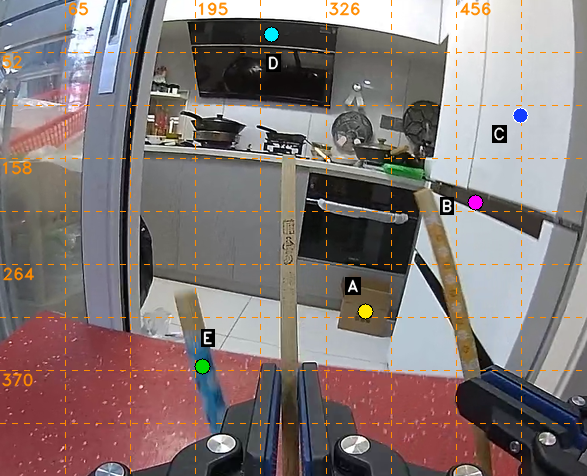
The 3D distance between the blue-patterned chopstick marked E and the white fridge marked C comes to 74.2 centimetres.
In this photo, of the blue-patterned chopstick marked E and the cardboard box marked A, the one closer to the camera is the blue-patterned chopstick.
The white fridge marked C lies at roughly 58.9 centimetres from the camera.
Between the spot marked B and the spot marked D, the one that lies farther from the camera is the spot marked D.
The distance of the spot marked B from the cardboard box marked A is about 103.0 centimetres.
